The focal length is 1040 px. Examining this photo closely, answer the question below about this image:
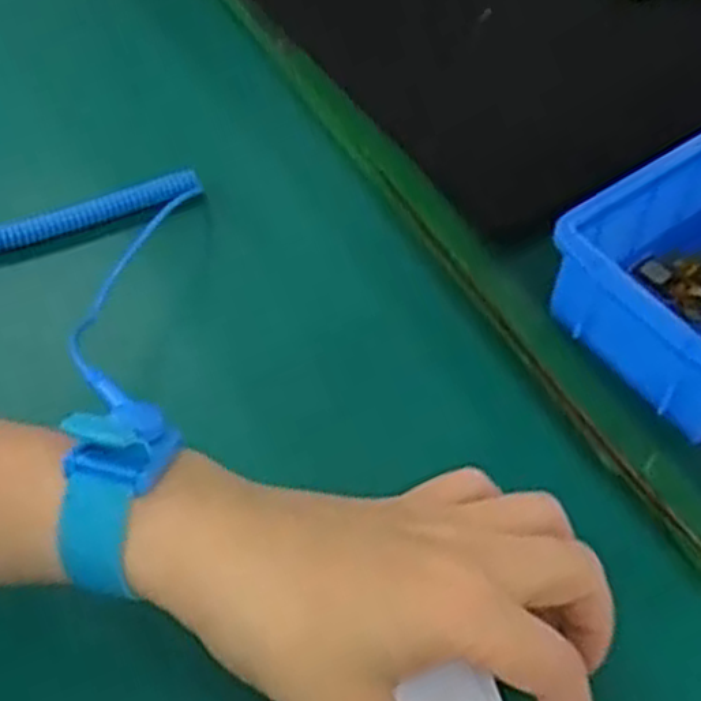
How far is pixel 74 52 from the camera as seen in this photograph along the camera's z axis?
0.90 m

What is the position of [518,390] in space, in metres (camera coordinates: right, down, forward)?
(0.091, 0.022, 0.570)

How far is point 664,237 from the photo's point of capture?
1.602 ft

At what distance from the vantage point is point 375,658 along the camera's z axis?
0.31 m

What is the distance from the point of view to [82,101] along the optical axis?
93.1 centimetres

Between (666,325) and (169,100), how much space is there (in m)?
0.58

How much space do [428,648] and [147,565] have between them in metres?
0.09

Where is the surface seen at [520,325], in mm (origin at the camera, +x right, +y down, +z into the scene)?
(73, -11, 455)

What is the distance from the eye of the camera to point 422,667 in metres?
0.32

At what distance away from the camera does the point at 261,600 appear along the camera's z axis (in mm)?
302

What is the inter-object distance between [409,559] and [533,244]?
20.6 cm

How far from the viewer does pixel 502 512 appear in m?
0.35

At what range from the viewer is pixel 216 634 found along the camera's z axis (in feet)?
1.00

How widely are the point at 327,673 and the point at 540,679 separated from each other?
0.219 ft

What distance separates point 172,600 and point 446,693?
121 millimetres

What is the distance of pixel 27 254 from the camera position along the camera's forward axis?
489 mm

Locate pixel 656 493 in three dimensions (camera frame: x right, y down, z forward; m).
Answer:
(0.119, 0.055, 0.413)
